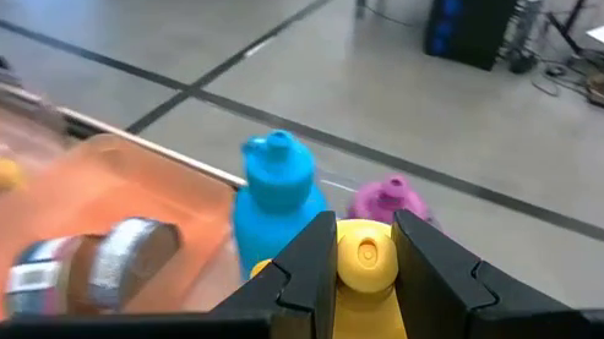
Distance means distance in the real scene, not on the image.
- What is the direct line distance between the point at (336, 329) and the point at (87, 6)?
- Approx. 3.34 m.
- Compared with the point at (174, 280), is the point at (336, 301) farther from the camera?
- No.
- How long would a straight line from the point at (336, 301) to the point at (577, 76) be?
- Approx. 2.92 m.
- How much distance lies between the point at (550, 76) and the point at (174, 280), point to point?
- Approx. 2.70 m.
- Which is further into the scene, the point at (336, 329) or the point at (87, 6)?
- The point at (87, 6).
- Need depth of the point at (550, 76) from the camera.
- Approx. 2.37 m.
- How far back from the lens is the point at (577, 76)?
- Approx. 2.36 m.
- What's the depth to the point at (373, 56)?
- Approx. 2.47 m.
